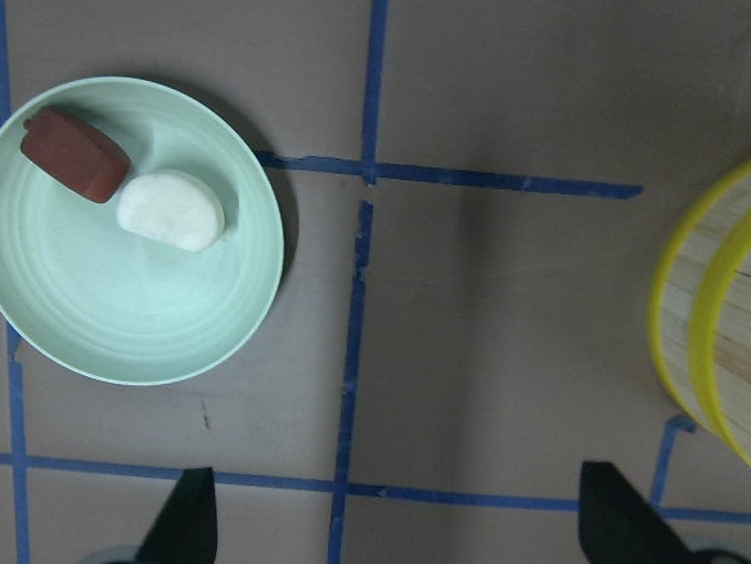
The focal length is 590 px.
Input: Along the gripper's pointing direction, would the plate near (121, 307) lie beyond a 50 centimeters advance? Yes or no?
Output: no
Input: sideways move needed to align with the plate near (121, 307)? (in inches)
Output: 6.7 inches to the left
